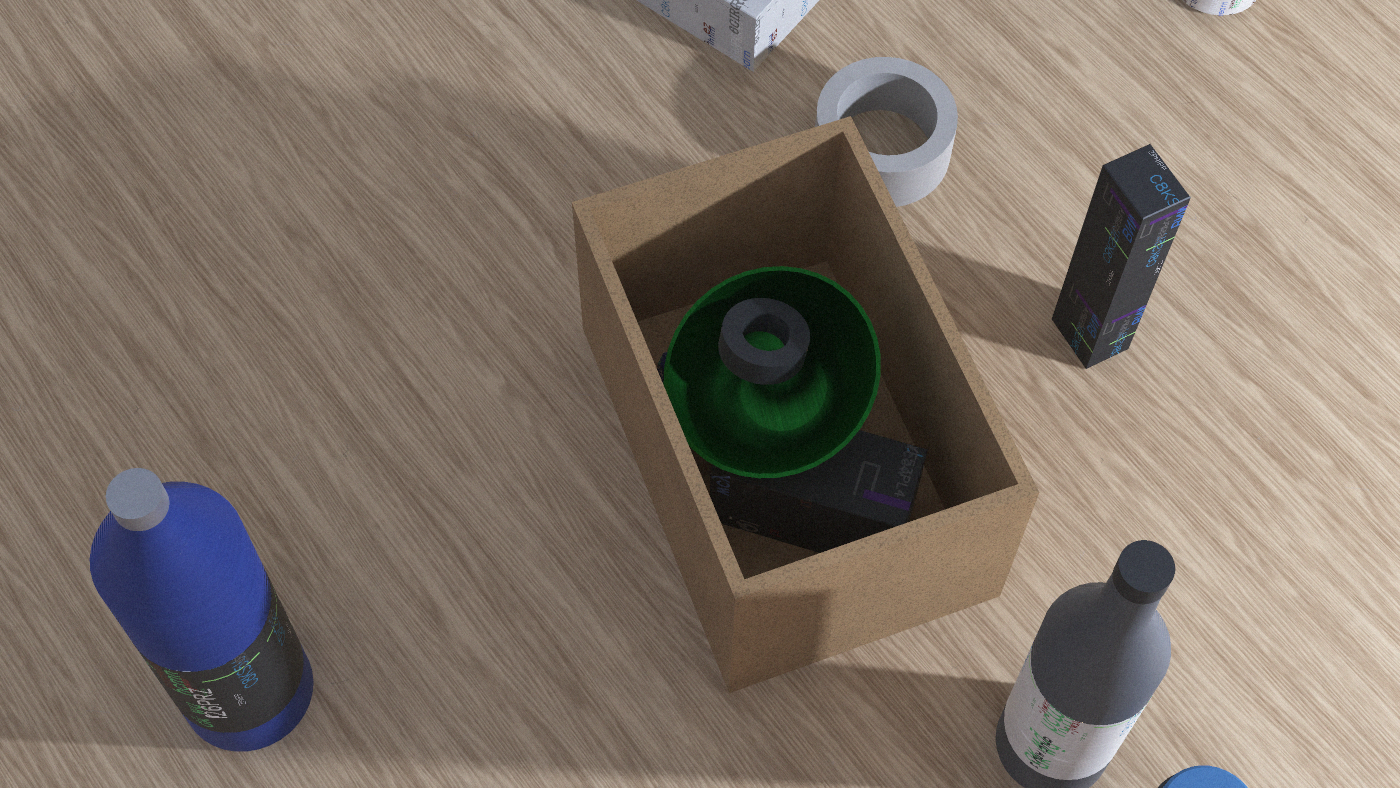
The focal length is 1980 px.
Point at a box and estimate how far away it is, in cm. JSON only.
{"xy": [1119, 254], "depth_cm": 131.9}
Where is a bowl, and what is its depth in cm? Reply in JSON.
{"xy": [789, 408], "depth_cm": 132.4}
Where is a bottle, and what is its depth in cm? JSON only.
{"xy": [1088, 674], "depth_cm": 112.3}
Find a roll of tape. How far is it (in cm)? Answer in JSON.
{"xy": [906, 99], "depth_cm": 153.2}
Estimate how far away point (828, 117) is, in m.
1.491
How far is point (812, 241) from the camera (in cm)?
145.1
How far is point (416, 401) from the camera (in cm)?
143.0
